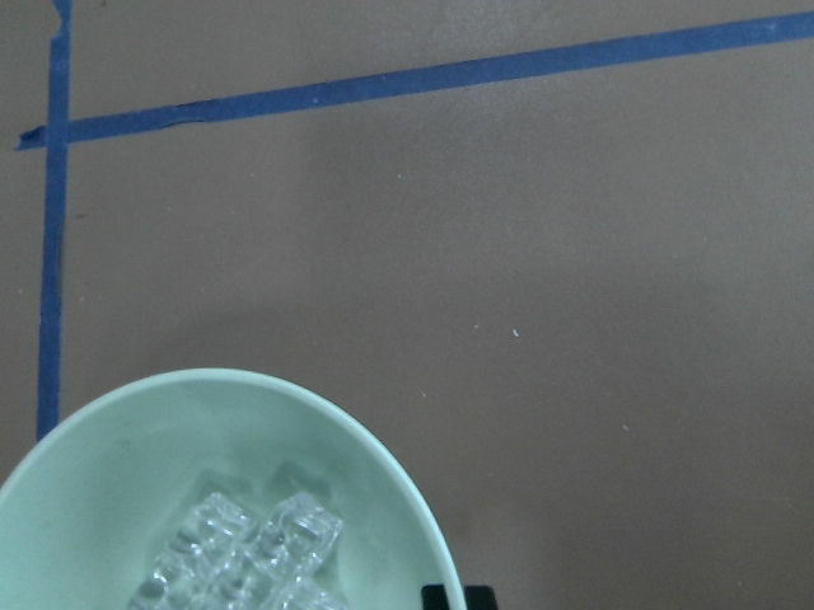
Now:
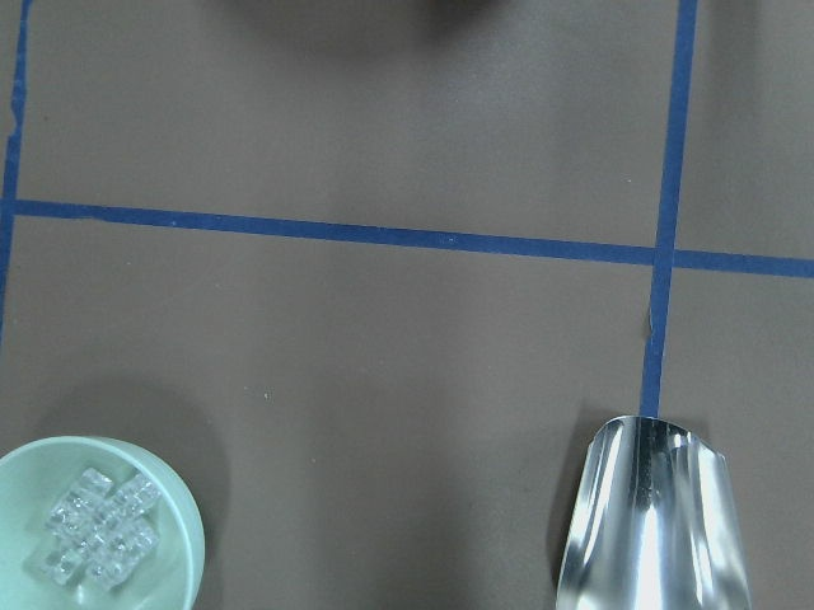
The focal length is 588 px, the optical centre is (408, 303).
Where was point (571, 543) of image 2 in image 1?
out of view
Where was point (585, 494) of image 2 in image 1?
out of view
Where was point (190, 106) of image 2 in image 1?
out of view
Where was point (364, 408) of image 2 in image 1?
[690, 321]
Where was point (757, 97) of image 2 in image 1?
out of view
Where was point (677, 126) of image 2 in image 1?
out of view
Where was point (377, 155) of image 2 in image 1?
out of view
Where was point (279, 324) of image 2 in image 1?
[512, 216]
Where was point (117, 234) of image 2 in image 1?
[229, 136]
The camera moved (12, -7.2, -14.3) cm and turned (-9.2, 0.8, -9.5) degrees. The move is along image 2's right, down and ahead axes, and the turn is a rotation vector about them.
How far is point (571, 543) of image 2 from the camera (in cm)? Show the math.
In image 1: out of view, so can't triangulate
Depth by eye ≈ 32.1 cm
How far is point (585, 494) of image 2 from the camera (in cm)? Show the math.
In image 1: out of view, so can't triangulate
Depth by eye ≈ 32.2 cm
